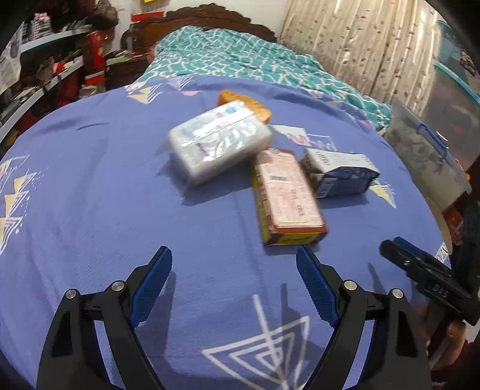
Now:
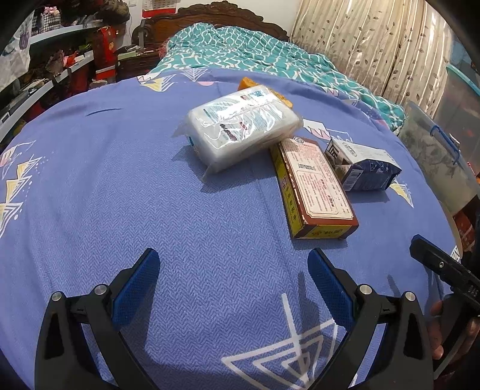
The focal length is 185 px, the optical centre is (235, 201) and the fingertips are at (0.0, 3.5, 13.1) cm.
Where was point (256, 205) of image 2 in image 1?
[231, 215]
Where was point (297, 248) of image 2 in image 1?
[268, 254]
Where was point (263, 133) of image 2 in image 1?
[235, 150]
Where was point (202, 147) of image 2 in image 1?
[181, 165]
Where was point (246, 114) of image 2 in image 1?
[219, 132]
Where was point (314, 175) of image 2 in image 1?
[285, 186]
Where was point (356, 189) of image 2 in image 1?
[332, 195]
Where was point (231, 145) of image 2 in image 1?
[206, 163]
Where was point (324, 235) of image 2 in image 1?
[294, 242]
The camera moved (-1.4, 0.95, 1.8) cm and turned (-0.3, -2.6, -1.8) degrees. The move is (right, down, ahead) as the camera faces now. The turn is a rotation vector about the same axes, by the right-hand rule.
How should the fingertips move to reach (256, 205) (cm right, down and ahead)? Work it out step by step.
Same point in image 1: (231, 215)
Lens distortion: small
With the camera's turn undone = (231, 215) rotated by (0.3, 2.6, 1.8) degrees = (239, 214)
Shift in x = 239 - 256 = -17 px
Pixels from centre = 239 - 235 = 4 px
Depth = (focal length * move right - pixels from centre * move ahead) / shift = (185 * (-1.4) - 4 * 1.8) / (-17) = (-259 - 7.2) / (-17) = -266.2 / (-17) = 15.7 cm
Right of the camera = (x - centre x) * depth / focal length = (256 - 235) * 15.7 / 185 = 1.8 cm
Down from the camera = (y - centre y) * depth / focal length = (205 - 201) * 15.7 / 185 = 0.3 cm
From the fingertips = (right, down, depth) - fingertips = (1.8, 0.3, 15.7) - (0.0, 3.5, 13.1) = (1.8, -3.2, 2.6) cm
Would the fingertips close on that exact spot? no
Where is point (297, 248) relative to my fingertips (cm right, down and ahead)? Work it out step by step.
Same point in image 1: (268, 254)
Lens distortion: too large to triangulate
Estimated depth: about 13.8 cm
Right of the camera: about 4.9 cm
Down from the camera: about 3.7 cm
From the fingertips = (right, down, depth) - fingertips = (4.9, 3.7, 13.8) - (0.0, 3.5, 13.1) = (4.9, 0.2, 0.7) cm
Would the fingertips close on that exact spot? maybe
